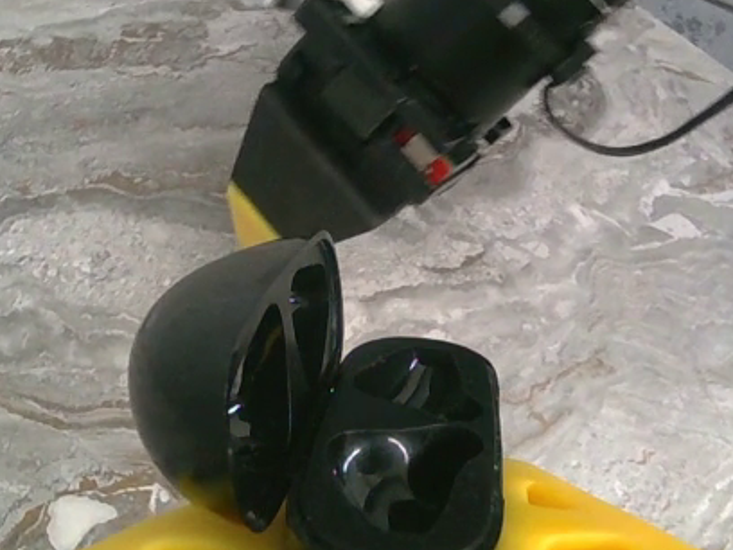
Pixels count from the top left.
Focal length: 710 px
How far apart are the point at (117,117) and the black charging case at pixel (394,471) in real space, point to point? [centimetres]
about 32.0 cm
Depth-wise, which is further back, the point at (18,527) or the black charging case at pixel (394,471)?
the point at (18,527)
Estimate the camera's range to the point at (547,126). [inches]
about 17.8 in
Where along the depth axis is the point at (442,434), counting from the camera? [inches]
about 3.0 in
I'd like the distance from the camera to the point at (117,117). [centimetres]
about 35.0 cm
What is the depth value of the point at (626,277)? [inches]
about 15.3 in
